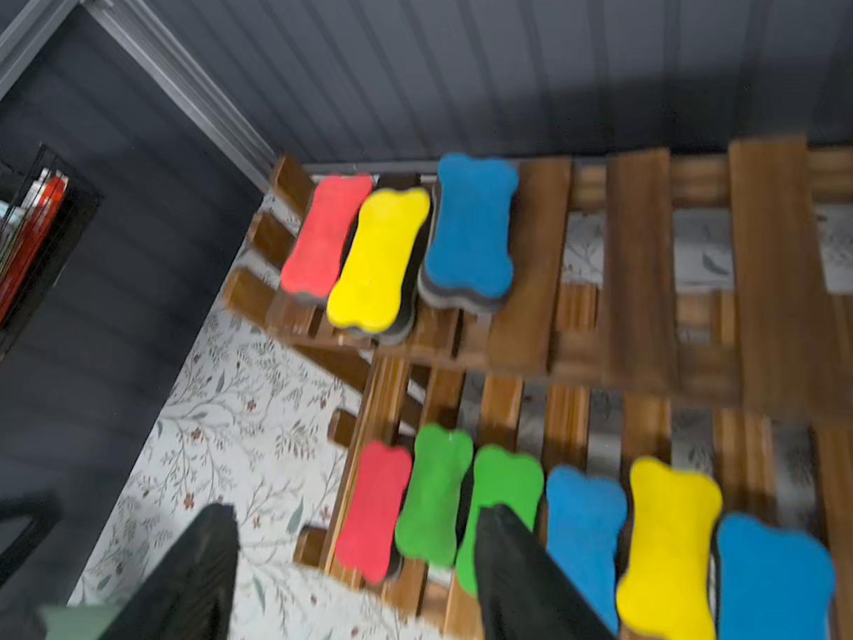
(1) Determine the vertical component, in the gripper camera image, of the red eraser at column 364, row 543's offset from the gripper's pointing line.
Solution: 18.2 centimetres down.
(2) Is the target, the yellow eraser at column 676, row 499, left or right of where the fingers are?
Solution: Right.
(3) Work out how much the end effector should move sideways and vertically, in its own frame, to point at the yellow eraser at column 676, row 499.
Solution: 15.4 centimetres right and 11.2 centimetres down.
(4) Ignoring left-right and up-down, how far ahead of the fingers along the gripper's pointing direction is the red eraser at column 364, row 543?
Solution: Approx. 12.1 centimetres.
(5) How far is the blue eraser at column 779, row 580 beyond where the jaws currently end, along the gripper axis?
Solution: Approx. 6.3 centimetres.
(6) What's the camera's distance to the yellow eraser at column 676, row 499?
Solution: Approx. 23.0 centimetres.
